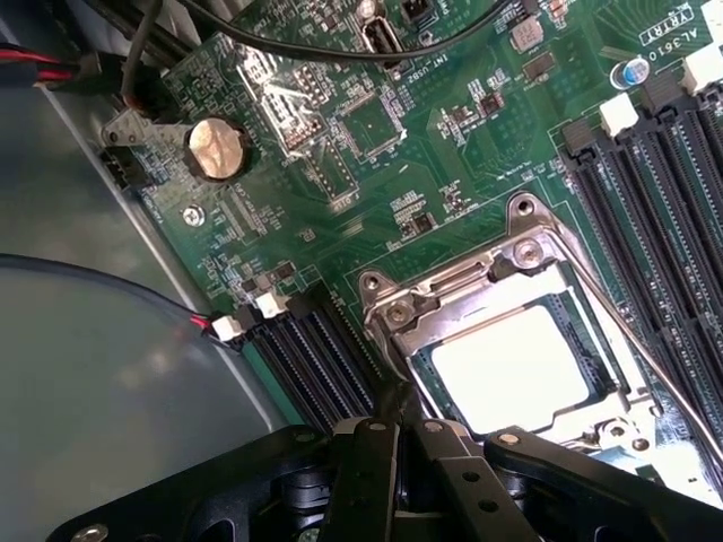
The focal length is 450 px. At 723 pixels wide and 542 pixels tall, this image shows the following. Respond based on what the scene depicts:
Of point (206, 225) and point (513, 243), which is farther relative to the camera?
point (206, 225)

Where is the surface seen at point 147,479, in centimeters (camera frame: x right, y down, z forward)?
(-6.1, 5.8, 12.5)

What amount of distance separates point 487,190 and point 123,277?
0.124 m

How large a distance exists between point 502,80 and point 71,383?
14.8 cm

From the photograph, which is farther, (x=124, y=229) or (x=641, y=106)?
(x=124, y=229)

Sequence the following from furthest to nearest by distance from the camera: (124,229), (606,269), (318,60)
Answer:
(124,229) → (606,269) → (318,60)

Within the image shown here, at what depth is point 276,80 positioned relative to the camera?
14.4 cm

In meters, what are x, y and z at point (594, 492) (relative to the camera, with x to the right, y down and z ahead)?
(0.045, 0.041, 0.084)

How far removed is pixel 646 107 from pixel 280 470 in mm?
123

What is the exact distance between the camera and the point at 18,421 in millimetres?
104

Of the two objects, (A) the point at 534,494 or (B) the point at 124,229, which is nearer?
(A) the point at 534,494

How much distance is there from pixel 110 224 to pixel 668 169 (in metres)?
0.177

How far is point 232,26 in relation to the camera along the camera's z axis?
0.363 ft

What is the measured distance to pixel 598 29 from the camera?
12.1 centimetres

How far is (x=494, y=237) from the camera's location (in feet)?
0.475

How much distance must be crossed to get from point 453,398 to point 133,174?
0.459ft

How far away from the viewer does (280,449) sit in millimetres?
100

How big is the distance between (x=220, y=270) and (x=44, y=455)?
0.083 meters

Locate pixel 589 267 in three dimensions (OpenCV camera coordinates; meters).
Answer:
(0.072, -0.003, 0.139)

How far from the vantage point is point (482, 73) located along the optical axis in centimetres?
13.0

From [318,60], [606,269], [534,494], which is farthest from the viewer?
[606,269]

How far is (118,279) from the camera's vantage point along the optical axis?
144 mm

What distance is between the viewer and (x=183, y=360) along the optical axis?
0.512ft
